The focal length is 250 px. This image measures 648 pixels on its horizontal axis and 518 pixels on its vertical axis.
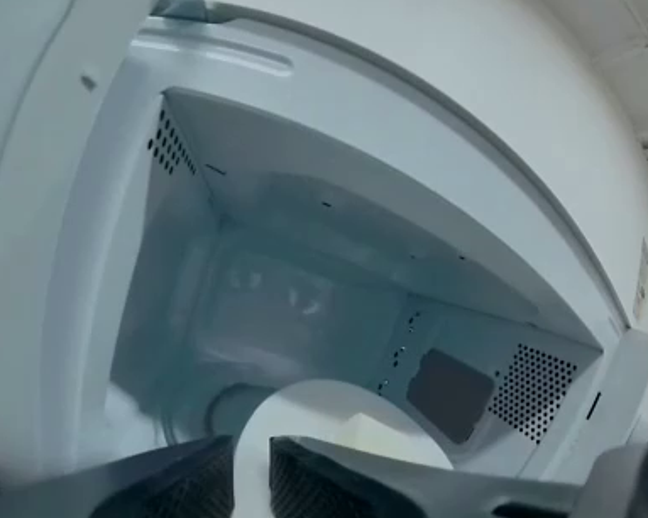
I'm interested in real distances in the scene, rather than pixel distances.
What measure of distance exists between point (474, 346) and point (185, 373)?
297mm

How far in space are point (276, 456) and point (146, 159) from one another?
0.385 feet

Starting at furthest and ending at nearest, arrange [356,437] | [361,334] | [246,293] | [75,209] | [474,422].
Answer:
[361,334]
[246,293]
[474,422]
[356,437]
[75,209]

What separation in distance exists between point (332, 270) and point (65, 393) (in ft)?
1.023

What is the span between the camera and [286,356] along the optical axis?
32.7cm

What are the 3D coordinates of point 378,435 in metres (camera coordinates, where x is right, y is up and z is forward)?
(0.039, -0.106, 0.138)

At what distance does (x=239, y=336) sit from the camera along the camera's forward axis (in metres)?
0.307

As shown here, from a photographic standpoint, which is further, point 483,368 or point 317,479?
point 483,368

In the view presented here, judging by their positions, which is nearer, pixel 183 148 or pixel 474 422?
pixel 183 148

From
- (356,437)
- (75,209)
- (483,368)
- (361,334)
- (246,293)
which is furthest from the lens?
(361,334)

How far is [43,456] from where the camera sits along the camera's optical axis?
33mm

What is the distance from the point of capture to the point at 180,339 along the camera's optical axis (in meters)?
0.249

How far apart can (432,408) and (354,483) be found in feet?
0.792

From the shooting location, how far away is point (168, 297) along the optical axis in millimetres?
214

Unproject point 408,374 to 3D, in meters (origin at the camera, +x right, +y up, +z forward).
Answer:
(0.113, -0.140, 0.307)

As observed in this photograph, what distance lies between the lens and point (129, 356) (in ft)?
0.424

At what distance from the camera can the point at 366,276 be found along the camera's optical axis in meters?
0.350

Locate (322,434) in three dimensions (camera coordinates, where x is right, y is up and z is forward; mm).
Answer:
(4, -94, 120)

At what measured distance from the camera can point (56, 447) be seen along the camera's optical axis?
39 millimetres

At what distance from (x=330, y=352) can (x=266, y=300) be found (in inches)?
4.64

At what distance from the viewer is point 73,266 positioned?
0.046m

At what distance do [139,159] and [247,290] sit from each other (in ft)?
0.868
